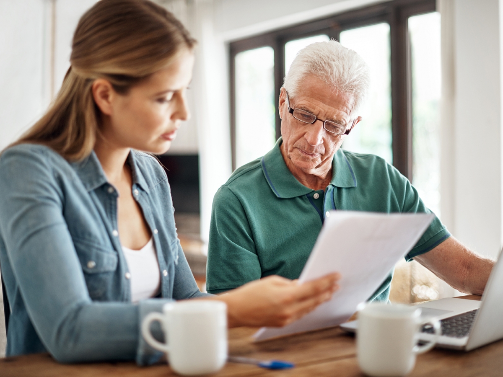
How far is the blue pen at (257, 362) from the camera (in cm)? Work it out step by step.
Edges: (227, 360), (294, 366)
True span across the line of sight ≈ 9.8 cm
Span in pixels = sqrt((294 - 227)^2 + (366 - 360)^2) = 67 px
Focal length ≈ 520 px
Depth = focal length * true span / span in pixels = 520 * 9.8 / 67 = 76.1 cm
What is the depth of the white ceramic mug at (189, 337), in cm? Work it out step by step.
Edges: (142, 335), (227, 335)
True span across the line of sight ≈ 11.3 cm
Span in pixels = 227 - 142 = 85 px
Depth = focal length * true span / span in pixels = 520 * 11.3 / 85 = 69.1 cm
